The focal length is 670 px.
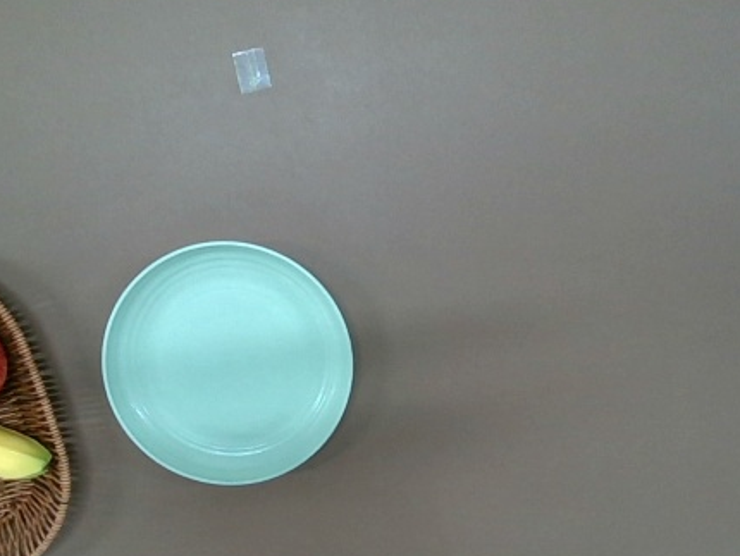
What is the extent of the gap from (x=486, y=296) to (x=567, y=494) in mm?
190

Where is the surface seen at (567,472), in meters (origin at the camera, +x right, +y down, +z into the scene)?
(0.169, 0.168, 0.572)

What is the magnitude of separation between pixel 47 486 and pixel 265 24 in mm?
406

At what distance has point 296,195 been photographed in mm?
528

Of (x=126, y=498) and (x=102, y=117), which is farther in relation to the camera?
(x=126, y=498)

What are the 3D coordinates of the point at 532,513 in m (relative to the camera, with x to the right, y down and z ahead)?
(0.142, 0.206, 0.574)

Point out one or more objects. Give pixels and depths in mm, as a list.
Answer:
- mint-green plate [226, 362]: 534 mm
- wicker basket [30, 506]: 525 mm

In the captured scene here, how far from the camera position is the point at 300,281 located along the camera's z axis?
0.521 m

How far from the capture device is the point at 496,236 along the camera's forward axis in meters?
0.544

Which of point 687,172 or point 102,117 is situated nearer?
point 102,117

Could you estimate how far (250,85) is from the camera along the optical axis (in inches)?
20.33

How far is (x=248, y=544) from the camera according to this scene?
558mm

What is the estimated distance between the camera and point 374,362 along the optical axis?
1.799 ft

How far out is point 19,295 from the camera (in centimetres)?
51.9

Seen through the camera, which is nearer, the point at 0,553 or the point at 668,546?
the point at 0,553

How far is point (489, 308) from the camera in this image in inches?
21.66

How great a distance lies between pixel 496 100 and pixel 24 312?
1.341 feet

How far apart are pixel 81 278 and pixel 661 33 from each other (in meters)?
0.486
